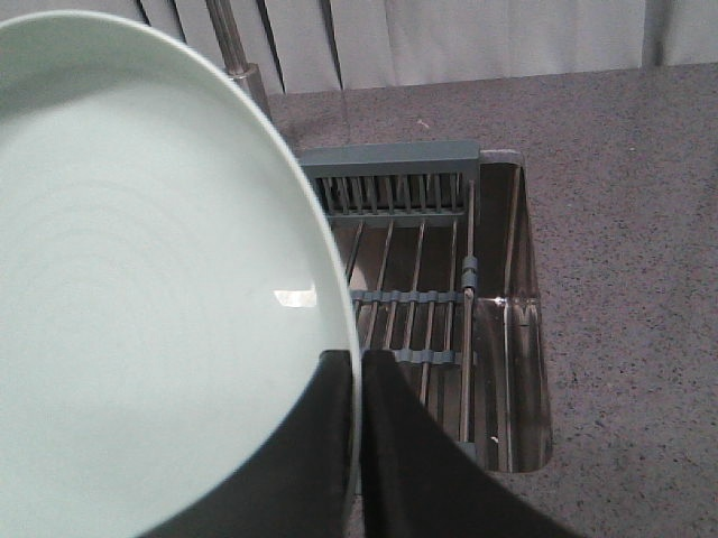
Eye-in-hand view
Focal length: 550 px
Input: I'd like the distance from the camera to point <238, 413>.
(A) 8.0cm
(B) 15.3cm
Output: (B)
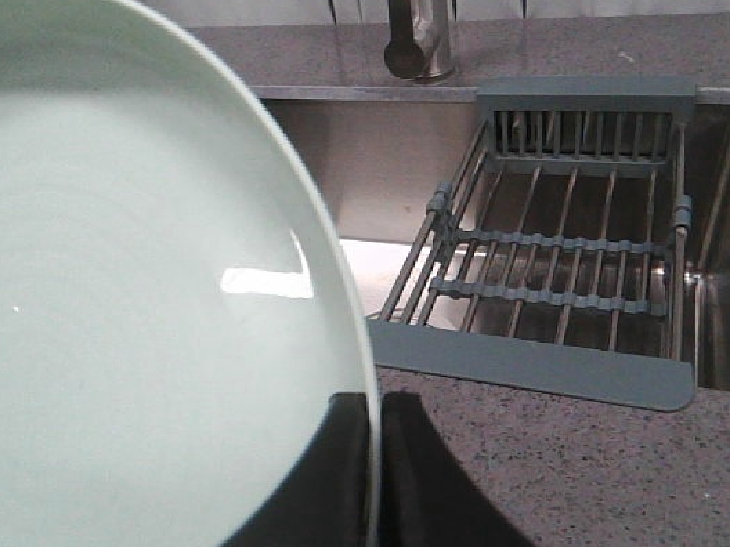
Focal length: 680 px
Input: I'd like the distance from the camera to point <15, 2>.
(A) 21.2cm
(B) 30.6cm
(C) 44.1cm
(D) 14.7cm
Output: (D)
